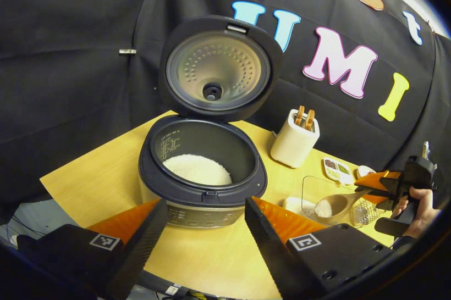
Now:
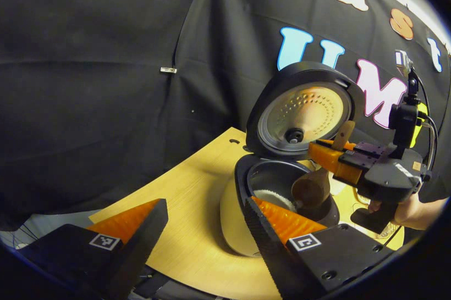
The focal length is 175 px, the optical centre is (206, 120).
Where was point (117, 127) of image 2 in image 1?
[82, 108]
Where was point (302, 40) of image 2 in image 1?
[254, 11]
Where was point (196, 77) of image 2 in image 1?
[155, 55]
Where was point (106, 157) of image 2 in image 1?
[76, 138]
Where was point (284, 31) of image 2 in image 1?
[235, 4]
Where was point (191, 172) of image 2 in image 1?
[135, 139]
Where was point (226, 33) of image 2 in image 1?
[180, 12]
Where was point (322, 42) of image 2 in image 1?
[275, 12]
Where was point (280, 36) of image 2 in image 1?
[232, 10]
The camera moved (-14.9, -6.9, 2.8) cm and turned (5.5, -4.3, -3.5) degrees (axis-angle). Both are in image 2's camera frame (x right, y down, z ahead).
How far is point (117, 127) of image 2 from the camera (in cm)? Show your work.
In image 1: (82, 108)
Lens distortion: too large to triangulate
Depth: about 74.6 cm
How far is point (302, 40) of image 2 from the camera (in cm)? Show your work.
In image 1: (254, 11)
Lens distortion: too large to triangulate
Depth: about 68.4 cm
